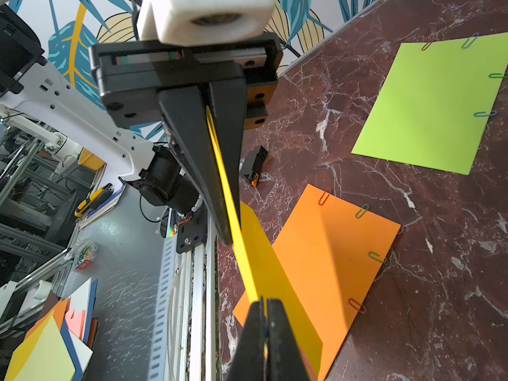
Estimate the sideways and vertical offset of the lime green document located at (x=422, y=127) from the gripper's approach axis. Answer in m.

The gripper should go 0.213 m to the right and 0.037 m down.

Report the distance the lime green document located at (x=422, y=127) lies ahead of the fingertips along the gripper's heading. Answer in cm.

28.4 cm more.

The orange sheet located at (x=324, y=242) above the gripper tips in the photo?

Yes.

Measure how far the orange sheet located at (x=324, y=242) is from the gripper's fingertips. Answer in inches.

11.0 in, roughly.

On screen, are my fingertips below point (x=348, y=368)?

No.

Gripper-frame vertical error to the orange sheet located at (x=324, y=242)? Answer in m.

For the arm to point straight at the orange sheet located at (x=324, y=242), its up/down shift in the tool frame is 0.164 m down.

